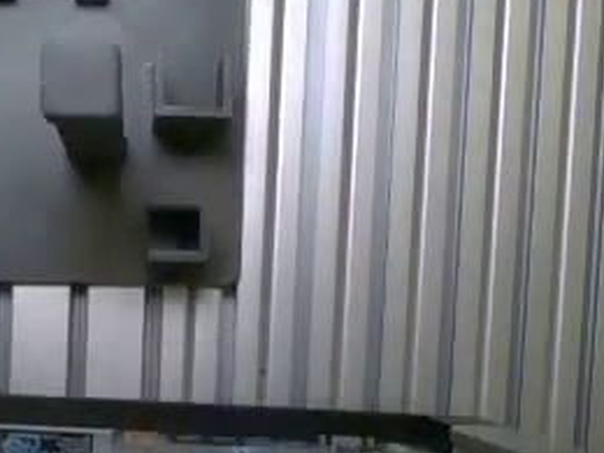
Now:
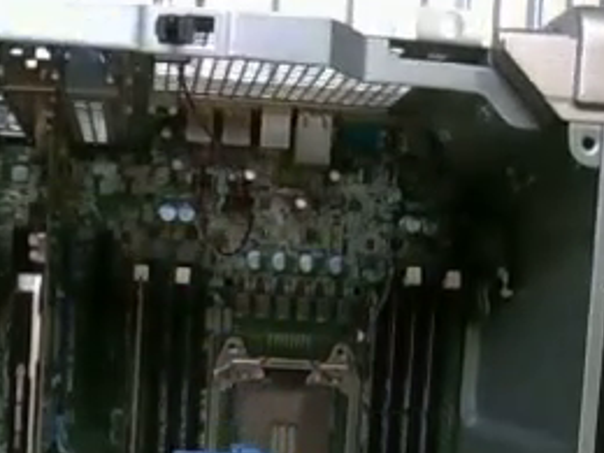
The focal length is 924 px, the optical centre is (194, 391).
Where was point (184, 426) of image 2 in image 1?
out of view
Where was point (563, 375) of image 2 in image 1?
out of view
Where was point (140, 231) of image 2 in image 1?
out of view
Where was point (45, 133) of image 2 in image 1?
out of view
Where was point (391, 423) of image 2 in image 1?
out of view
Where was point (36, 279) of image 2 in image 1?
out of view
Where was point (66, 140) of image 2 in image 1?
out of view
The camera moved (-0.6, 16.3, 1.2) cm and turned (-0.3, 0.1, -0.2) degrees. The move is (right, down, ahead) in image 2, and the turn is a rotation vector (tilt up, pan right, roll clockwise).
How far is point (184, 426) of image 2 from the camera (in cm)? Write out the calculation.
Match in image 1: out of view, so can't triangulate
Depth ≈ 47.3 cm
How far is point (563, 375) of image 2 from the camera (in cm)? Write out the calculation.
Match in image 1: out of view, so can't triangulate
Depth ≈ 36.7 cm
